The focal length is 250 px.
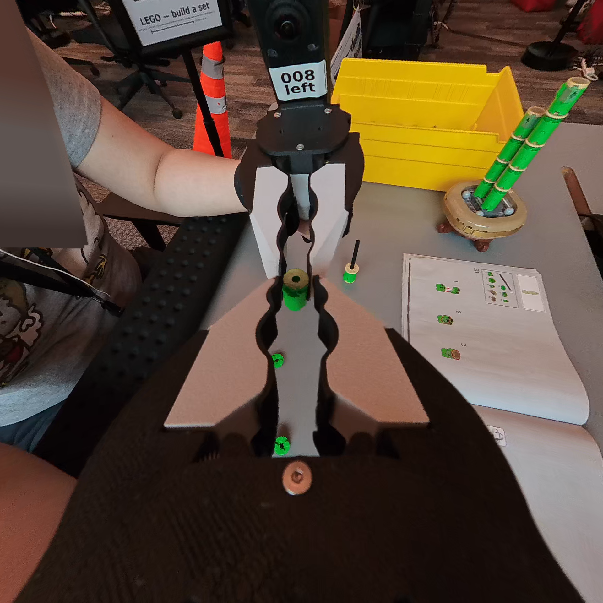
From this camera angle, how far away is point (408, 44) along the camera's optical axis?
1.248 meters

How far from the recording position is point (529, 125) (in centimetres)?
26.3

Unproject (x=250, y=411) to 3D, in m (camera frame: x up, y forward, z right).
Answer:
(-0.030, 0.068, -0.014)

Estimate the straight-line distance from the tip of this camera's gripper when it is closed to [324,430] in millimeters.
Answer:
184

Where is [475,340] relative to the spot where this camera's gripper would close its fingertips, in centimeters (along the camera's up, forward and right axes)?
(-5.9, 14.4, 20.6)

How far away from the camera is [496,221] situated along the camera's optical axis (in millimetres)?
322

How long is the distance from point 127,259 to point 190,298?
0.228m

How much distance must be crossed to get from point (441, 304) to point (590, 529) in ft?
0.756

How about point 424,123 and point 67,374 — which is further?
point 424,123

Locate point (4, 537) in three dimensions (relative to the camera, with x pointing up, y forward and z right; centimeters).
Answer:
(-15.4, 16.5, -19.3)

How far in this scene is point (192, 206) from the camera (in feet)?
1.192

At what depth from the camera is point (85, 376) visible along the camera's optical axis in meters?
0.280

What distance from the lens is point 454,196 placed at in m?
0.350

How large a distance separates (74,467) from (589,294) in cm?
61.1

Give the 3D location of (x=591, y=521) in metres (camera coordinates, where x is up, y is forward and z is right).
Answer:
(-0.189, 0.218, 0.250)

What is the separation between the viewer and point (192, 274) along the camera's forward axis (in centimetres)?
33.6

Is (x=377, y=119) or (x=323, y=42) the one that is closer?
(x=323, y=42)

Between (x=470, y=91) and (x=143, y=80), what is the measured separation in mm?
2488

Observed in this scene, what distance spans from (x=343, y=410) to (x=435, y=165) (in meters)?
0.446

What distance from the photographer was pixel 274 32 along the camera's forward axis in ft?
0.491

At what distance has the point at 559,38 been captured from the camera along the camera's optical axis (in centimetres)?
200.8

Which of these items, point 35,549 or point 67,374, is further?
point 67,374

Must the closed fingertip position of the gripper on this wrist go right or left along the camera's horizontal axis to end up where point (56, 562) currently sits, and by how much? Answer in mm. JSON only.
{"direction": "left", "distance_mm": 40}

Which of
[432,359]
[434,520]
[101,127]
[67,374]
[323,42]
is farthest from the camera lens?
[67,374]

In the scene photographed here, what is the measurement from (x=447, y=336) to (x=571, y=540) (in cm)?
19.1

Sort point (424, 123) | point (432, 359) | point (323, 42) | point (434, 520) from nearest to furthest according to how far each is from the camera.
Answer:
point (434, 520), point (323, 42), point (432, 359), point (424, 123)

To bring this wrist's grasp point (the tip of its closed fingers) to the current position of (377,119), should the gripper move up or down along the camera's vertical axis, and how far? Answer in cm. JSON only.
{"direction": "up", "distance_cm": 36.4}
